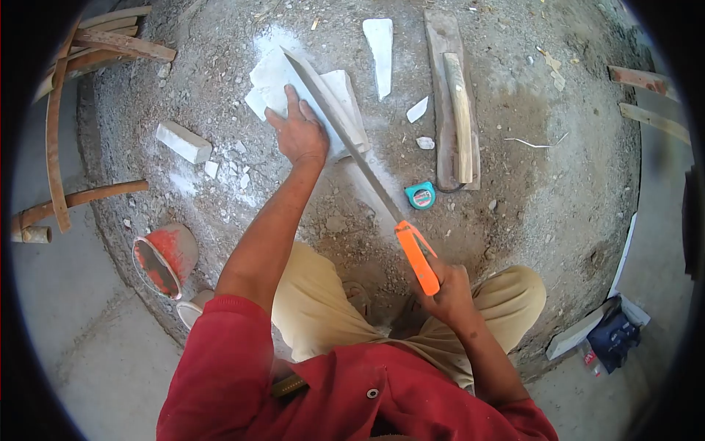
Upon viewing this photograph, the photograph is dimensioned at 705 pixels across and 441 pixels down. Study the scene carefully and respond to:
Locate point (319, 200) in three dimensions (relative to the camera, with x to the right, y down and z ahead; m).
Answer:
(-0.099, -0.061, 0.610)

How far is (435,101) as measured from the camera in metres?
0.455

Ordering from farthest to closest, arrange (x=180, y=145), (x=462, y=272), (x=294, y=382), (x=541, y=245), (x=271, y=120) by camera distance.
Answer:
(x=541, y=245), (x=180, y=145), (x=271, y=120), (x=462, y=272), (x=294, y=382)

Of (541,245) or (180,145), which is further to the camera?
(541,245)

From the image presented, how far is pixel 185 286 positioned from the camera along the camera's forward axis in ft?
2.780

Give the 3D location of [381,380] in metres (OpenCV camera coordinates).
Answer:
(0.029, 0.174, 0.205)

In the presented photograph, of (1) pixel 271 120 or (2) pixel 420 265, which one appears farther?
(1) pixel 271 120

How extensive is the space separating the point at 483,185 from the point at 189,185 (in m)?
0.926

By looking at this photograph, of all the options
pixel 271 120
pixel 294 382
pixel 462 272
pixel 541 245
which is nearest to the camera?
pixel 294 382

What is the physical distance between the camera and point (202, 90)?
19.00 inches

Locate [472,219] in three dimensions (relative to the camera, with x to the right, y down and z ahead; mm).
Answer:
(313, -9, 550)

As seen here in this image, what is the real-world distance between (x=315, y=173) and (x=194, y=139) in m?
0.467

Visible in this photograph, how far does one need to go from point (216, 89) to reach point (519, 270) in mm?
907

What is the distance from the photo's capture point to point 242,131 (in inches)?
21.79

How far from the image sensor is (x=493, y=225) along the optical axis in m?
0.549

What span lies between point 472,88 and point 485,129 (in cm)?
10.7

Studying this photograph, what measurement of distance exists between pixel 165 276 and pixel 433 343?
39.00 inches

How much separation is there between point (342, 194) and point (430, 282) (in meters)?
0.361

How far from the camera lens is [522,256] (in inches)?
22.63

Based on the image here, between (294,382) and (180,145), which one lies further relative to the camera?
(180,145)

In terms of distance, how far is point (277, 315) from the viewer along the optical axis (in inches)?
15.26

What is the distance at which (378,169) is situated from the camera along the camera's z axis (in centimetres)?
54.7

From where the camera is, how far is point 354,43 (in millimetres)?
430
